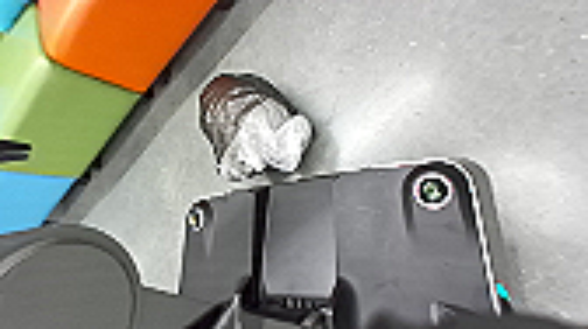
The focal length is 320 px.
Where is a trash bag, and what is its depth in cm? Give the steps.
Pixel: (257, 131)
Edges: (205, 132), (298, 114)
Apparent size = √((298 − 205)² + (132 − 114)²) = 95 px
Actual size ≈ 26.8 cm
Depth = focal length × actual size / apparent size = 320 × 26.8 / 95 = 90.3 cm
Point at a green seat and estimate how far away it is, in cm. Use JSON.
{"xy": [64, 110], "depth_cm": 122.8}
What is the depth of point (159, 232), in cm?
130.4
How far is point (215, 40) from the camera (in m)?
1.28
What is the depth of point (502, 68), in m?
0.71
